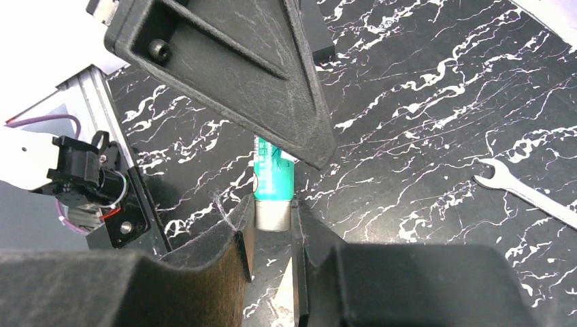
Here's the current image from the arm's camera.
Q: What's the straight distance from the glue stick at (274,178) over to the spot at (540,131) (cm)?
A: 47.2
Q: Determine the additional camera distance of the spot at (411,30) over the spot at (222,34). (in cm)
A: 41.6
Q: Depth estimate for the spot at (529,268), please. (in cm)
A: 36.9
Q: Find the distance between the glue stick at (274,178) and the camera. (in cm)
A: 13.3
